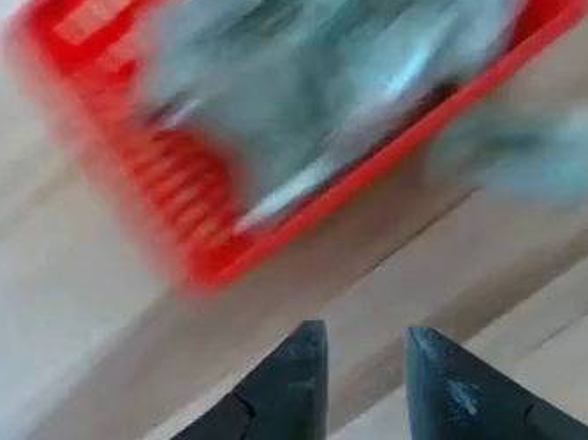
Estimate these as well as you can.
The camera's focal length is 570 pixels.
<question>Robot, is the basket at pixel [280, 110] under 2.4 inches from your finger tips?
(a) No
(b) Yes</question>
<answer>(a)</answer>
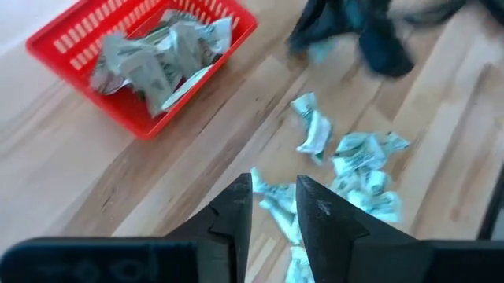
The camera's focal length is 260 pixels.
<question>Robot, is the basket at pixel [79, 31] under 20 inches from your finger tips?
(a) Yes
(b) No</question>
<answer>(a)</answer>
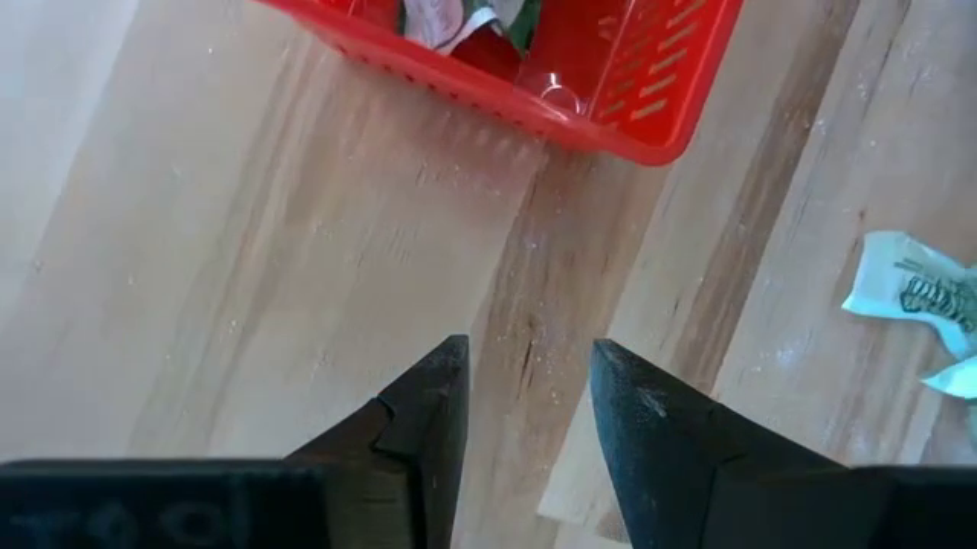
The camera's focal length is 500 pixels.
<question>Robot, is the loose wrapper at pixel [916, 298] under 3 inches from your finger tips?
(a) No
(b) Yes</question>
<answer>(a)</answer>
